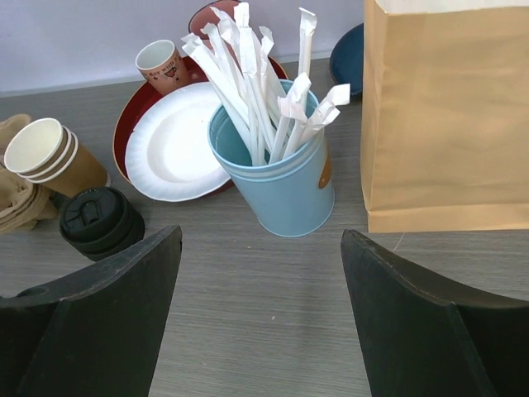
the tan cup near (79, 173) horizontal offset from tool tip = 26 cm to the left
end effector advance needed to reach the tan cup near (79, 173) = 23 cm
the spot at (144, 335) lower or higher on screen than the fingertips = lower
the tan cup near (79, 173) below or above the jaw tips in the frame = above
